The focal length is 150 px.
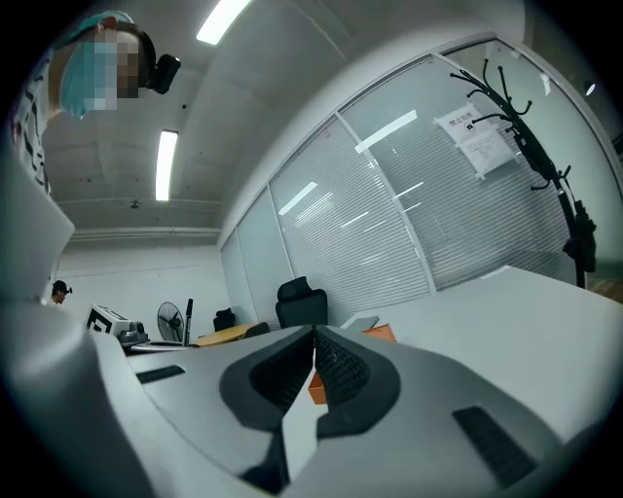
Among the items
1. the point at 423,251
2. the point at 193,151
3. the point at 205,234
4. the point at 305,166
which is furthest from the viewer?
the point at 205,234

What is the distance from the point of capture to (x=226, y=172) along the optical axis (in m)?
2.583

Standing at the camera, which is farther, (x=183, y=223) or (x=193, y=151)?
(x=183, y=223)

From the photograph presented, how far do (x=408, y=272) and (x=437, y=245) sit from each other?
241mm

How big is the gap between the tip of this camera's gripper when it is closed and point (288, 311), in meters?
1.245

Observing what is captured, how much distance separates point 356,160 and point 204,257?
11.384 ft

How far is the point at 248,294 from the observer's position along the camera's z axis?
2.167 m

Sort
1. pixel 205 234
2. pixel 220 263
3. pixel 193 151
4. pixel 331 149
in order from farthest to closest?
1. pixel 220 263
2. pixel 205 234
3. pixel 193 151
4. pixel 331 149

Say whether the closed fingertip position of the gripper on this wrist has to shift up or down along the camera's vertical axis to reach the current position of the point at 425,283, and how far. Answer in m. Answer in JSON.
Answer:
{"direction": "down", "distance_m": 0.141}

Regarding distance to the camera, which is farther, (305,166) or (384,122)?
(305,166)

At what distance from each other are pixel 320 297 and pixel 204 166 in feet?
10.436

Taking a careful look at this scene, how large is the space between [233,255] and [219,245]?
2.831ft

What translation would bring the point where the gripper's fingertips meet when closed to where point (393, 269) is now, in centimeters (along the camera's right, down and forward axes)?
(52.6, 6.7, 77.8)

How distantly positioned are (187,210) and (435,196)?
4352 millimetres

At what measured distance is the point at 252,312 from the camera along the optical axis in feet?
7.038

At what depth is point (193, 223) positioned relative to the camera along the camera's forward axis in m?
2.912

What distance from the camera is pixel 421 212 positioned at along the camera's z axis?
2.487ft

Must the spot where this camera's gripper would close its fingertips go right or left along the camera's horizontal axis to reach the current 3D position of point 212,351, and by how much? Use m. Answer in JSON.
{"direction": "left", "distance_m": 0.044}

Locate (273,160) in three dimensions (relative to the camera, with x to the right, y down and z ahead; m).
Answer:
(-0.507, -1.133, 1.639)

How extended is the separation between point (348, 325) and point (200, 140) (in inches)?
128.78

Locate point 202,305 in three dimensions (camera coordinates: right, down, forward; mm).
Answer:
(-2293, 1130, 2535)

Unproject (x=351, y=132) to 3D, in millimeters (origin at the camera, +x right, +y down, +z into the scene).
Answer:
(309, -962, 983)

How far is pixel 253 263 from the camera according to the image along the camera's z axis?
6.589ft

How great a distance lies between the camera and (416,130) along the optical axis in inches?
27.43

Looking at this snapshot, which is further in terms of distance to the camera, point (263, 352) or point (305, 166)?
point (305, 166)

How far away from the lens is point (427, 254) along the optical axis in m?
0.752

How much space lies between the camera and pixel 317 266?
50.44 inches
